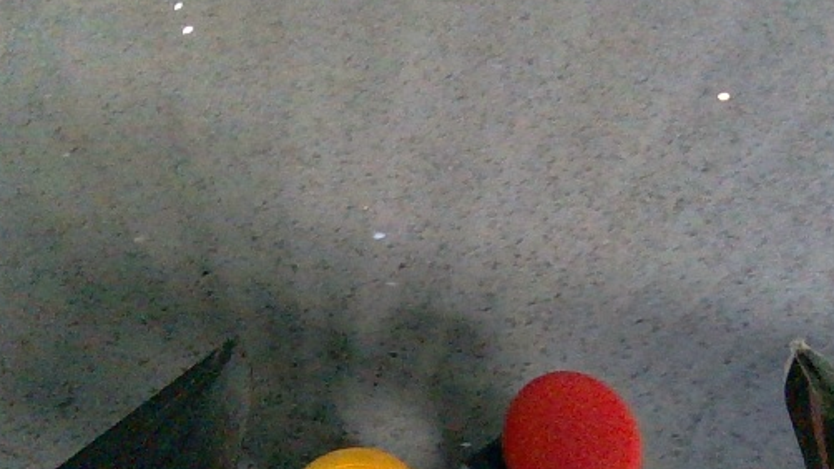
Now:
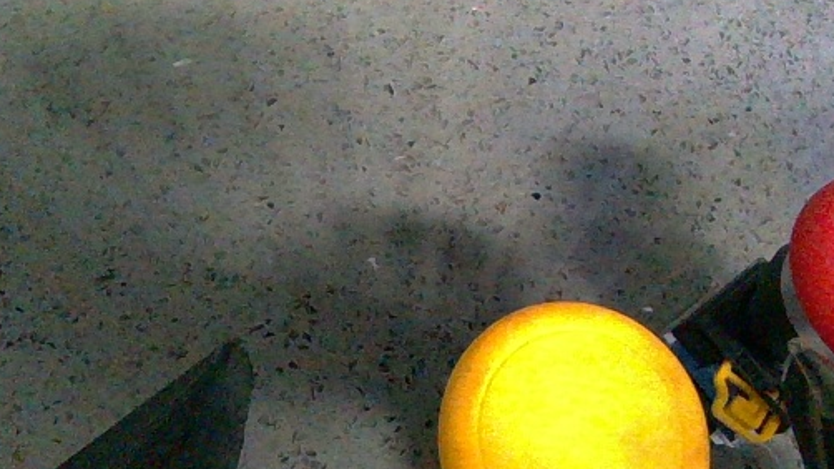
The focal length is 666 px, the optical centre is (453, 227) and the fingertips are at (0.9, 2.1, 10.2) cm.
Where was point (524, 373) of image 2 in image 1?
out of view
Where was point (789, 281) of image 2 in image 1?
[505, 443]
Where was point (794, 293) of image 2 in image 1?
[504, 450]
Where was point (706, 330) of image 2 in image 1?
[481, 465]
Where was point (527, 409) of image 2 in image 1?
out of view
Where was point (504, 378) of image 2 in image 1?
out of view
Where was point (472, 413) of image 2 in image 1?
out of view
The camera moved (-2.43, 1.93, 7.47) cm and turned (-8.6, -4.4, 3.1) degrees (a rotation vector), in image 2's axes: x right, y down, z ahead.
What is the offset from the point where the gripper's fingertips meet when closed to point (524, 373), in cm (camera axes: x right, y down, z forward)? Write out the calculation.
Match in image 1: out of view, so can't triangulate
Estimated depth ≈ 8.9 cm
Right of the camera = (x - centre x) × depth / focal length = (524 - 453) × 8.9 / 666 = 0.9 cm
Down from the camera = (y - centre y) × depth / focal length = (373 - 227) × 8.9 / 666 = 2.0 cm
Offset = (right, down, depth) - fingertips = (0.9, 2.0, 8.9) - (0.9, 2.1, 10.2) = (0.0, -0.1, -1.3) cm
Would closing now pinch that exact spot? yes
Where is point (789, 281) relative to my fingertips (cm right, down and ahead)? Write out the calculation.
Match in image 1: (505, 443)
Lens distortion: small
With the camera's turn undone = (505, 443) rotated by (8.6, 4.4, -3.1) degrees = (563, 334)
Shift in x = 563 - 789 = -226 px
Pixels from centre = 563 - 453 = 110 px
Depth = (focal length × move right - pixels from centre × move ahead) / shift = (666 × (-2.43) - 110 × 7.47) / (-226) = (-1618.38 - 821.7) / (-226) = -2440.08 / (-226) = 10.8 cm
Right of the camera = (x - centre x) × depth / focal length = (789 - 453) × 10.8 / 666 = 5.4 cm
Down from the camera = (y - centre y) × depth / focal length = (281 - 227) × 10.8 / 666 = 0.9 cm
Offset = (right, down, depth) - fingertips = (5.4, 0.9, 10.8) - (0.9, 2.1, 10.2) = (4.5, -1.2, 0.6) cm
Would closing now pinch that exact spot? maybe
